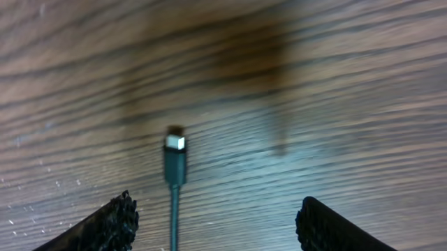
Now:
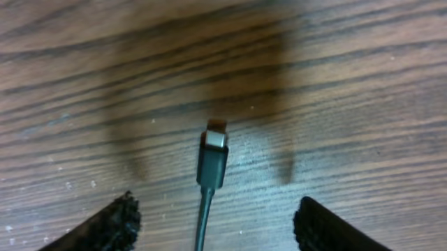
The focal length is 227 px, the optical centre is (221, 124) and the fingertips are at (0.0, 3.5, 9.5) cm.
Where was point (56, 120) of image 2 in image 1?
[42, 129]
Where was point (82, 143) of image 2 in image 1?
[66, 148]
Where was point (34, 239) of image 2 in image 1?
[33, 231]
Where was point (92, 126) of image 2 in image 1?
[74, 133]
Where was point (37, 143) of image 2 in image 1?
[28, 148]
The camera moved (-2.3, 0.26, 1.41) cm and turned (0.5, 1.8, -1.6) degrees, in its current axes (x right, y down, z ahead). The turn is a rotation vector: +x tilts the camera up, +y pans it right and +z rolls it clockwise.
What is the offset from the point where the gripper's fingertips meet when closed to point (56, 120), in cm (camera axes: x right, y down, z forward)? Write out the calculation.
In image 1: (42, 129)
Lens distortion: small
With the camera's turn undone = (42, 129) rotated by (-0.5, -1.8, 1.6) degrees = (30, 126)
Parallax in x = 30 - 56 = -26 px
Pixels from centre = 30 - 221 = -191 px
Depth = (focal length · move right - pixels from centre · move ahead) / parallax = (227 · (-2.3) - (-191) · 1.41) / (-26) = (-522.1 - (-269.31)) / (-26) = -252.79 / (-26) = 9.7 cm
Right of the camera = (x - centre x) · depth / focal length = (56 - 221) · 9.7 / 227 = -7.1 cm
Down from the camera = (y - centre y) · depth / focal length = (120 - 124) · 9.7 / 227 = -0.2 cm
From the fingertips = (right, down, depth) - fingertips = (-7.1, -0.2, 9.7) - (0.0, 3.5, 9.5) = (-7.1, -3.7, 0.2) cm
Between the fingers? no
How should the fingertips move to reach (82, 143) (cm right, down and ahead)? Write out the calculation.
In image 1: (66, 148)
Lens distortion: small
With the camera's turn undone = (66, 148) rotated by (-0.5, -1.8, 1.6) degrees = (55, 146)
Parallax in x = 55 - 82 = -27 px
Pixels from centre = 55 - 221 = -166 px
Depth = (focal length · move right - pixels from centre · move ahead) / parallax = (227 · (-2.3) - (-166) · 1.41) / (-27) = (-522.1 - (-234.06)) / (-27) = -288.04 / (-27) = 10.7 cm
Right of the camera = (x - centre x) · depth / focal length = (82 - 221) · 10.7 / 227 = -6.6 cm
Down from the camera = (y - centre y) · depth / focal length = (143 - 124) · 10.7 / 227 = 0.9 cm
From the fingertips = (right, down, depth) - fingertips = (-6.6, 0.9, 10.7) - (0.0, 3.5, 9.5) = (-6.6, -2.6, 1.2) cm
Between the fingers? no
